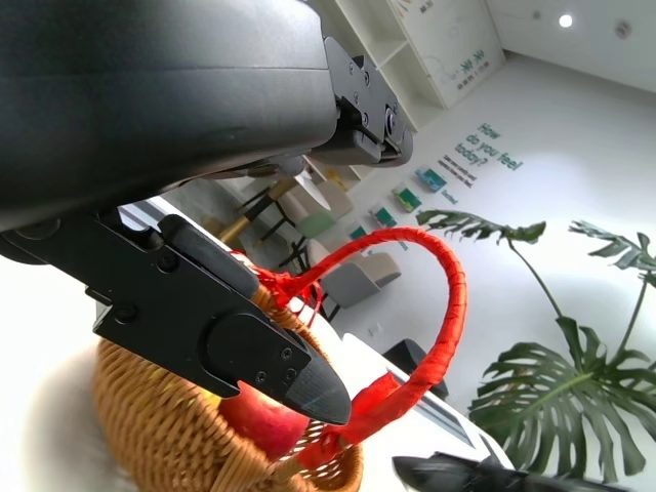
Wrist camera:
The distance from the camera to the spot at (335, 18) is 334 cm.
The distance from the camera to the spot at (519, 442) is 133 cm.
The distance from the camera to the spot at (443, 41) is 354 cm.
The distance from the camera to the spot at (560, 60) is 329 cm.
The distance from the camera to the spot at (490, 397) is 152 cm.
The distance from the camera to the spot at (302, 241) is 341 cm.
